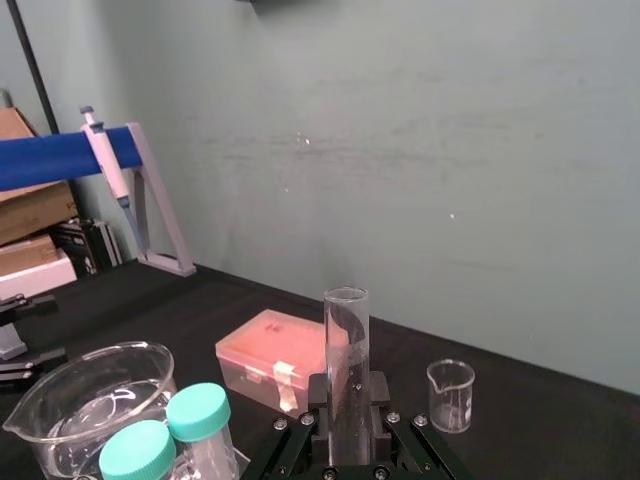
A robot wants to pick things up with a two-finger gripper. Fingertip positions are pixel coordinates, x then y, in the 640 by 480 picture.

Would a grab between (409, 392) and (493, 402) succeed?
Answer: Yes

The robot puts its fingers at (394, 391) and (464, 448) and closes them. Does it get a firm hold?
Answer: No

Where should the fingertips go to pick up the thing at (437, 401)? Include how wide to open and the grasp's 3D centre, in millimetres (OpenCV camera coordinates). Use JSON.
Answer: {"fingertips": [[415, 396], [486, 404]], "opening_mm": 60, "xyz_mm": [112, 136, 346]}

